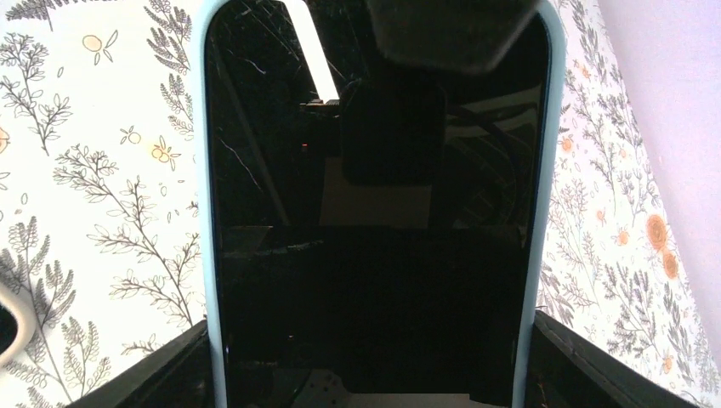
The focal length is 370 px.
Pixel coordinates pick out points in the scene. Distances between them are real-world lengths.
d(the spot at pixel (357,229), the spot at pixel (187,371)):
5 centimetres
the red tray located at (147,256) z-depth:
no red tray visible
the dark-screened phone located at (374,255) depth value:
9 centimetres
